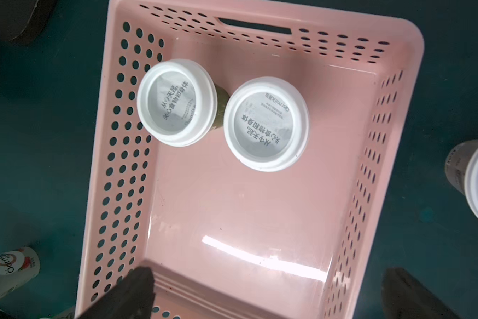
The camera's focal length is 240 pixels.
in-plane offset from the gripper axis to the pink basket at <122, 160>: left by 0.145 metres, then down by 0.033 metres
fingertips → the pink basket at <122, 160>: 0.211 metres
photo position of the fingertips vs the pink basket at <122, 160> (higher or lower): lower
